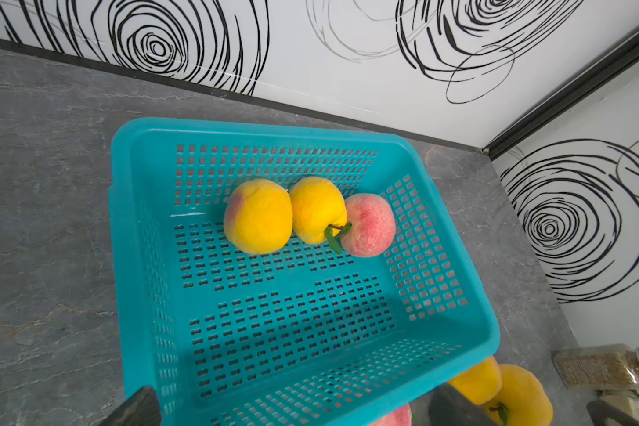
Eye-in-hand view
Prompt: Estimate how far the teal basket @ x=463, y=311 sits to the left or right of the gripper tips.
Response: 19.6 centimeters right

Prompt: Please report the distance between the lens and the teal basket.
Response: 34.0 centimeters

